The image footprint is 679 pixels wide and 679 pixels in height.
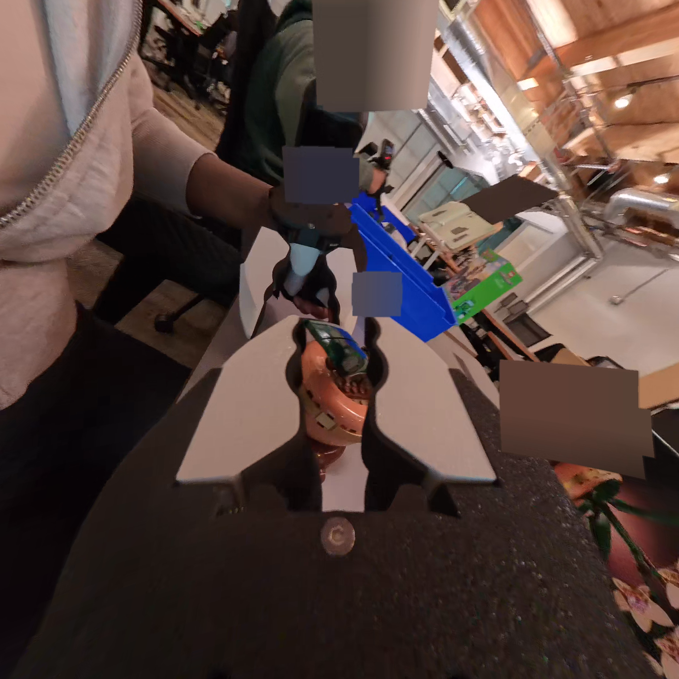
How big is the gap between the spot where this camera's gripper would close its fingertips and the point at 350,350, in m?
0.017

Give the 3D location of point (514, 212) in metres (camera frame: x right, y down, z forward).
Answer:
(0.677, -0.494, 1.103)

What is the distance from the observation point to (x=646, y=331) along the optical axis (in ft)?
13.497

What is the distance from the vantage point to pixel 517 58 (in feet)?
12.530

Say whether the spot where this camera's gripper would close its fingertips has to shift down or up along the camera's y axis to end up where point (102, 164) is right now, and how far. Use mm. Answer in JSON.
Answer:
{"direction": "up", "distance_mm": 96}

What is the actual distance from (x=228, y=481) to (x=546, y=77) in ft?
18.385

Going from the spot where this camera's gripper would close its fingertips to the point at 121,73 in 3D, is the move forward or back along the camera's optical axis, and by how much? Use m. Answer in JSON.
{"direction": "forward", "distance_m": 0.032}

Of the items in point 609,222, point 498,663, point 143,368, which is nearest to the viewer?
point 498,663

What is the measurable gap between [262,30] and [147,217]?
785mm

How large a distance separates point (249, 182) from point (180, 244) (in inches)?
4.88

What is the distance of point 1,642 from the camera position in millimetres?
153

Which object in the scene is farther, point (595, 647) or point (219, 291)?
point (219, 291)

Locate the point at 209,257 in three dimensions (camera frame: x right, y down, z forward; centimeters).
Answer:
(-17.5, -11.1, 38.5)

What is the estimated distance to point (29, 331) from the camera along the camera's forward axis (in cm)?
17.1

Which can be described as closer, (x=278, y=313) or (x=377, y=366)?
(x=377, y=366)

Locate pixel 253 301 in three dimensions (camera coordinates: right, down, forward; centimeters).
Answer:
(-6.0, -2.6, 19.8)

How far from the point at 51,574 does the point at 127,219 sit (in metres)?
0.344

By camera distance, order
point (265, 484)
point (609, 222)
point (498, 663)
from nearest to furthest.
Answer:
1. point (498, 663)
2. point (265, 484)
3. point (609, 222)

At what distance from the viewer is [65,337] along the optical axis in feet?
0.693

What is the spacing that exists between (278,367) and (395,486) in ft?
0.159

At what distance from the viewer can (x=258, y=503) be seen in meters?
0.057

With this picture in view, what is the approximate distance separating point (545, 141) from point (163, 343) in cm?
553.2

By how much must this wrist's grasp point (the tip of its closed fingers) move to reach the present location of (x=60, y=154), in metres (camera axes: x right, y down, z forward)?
(-0.147, -0.089, 0.009)

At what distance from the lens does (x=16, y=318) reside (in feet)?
0.531

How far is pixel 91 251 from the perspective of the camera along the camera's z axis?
1.101m

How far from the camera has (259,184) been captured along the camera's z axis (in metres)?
0.326
